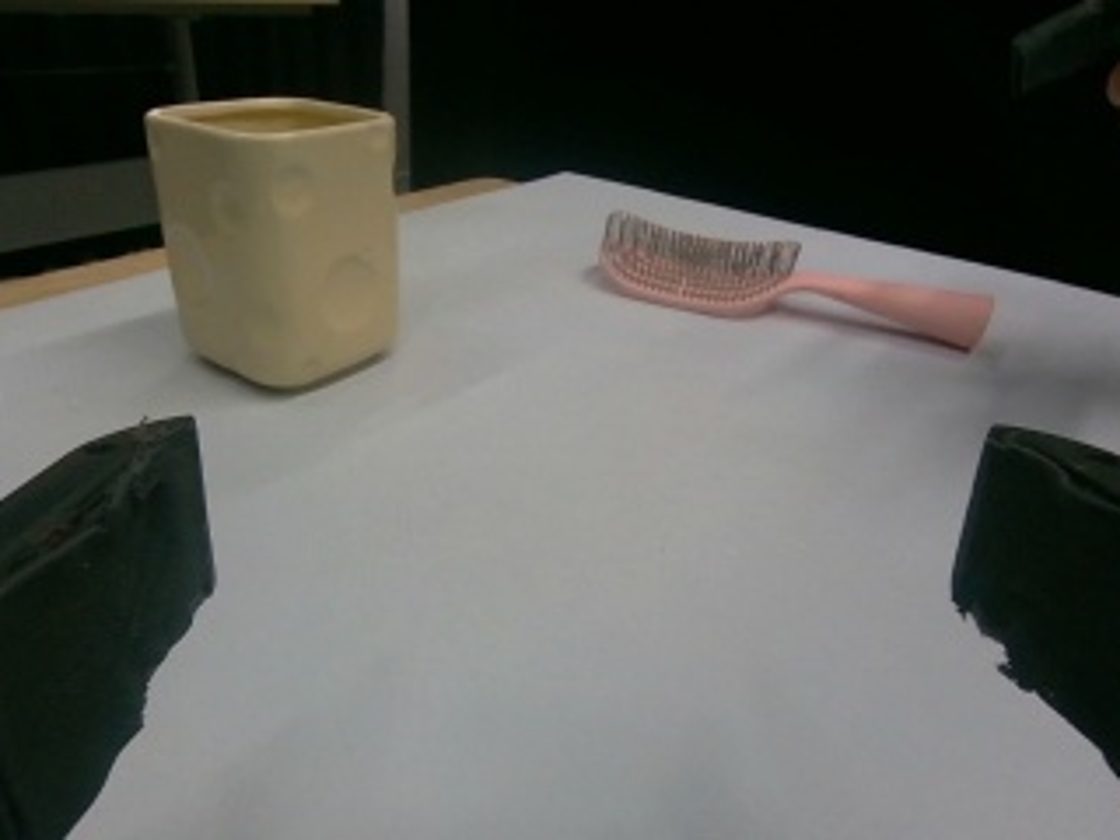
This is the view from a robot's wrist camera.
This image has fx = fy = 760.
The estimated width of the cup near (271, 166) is 9.8 cm.
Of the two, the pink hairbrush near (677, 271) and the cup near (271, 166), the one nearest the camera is the cup.
